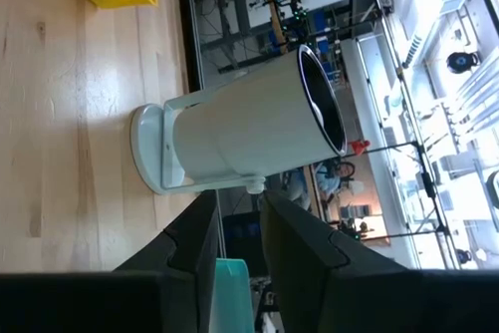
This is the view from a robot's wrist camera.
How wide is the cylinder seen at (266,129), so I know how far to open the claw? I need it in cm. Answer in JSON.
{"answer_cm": 9.4}
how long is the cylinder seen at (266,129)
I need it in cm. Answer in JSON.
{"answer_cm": 17.7}
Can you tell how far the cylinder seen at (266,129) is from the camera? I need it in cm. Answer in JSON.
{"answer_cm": 27.8}
